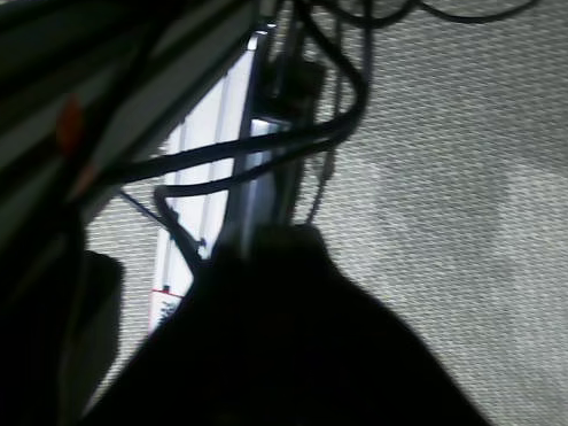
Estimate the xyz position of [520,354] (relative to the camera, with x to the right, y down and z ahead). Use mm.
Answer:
(249, 150, 653)

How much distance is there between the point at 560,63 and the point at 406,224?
0.184 m

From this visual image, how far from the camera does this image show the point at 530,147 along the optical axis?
0.554 metres

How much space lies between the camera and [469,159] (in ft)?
1.856

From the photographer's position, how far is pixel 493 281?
0.618 metres

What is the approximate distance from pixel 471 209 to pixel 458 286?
0.084m

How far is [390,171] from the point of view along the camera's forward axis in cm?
57.9

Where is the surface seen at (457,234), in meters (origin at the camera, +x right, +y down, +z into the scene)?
(0.164, 0.022, 0.600)

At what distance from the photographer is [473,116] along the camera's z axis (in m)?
0.549

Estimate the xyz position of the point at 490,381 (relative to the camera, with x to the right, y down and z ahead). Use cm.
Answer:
(22.6, 18.5, 67.3)

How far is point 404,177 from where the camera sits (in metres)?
0.580

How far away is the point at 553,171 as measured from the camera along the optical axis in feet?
1.842

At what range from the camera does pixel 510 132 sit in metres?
0.551

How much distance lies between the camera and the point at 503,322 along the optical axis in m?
0.637
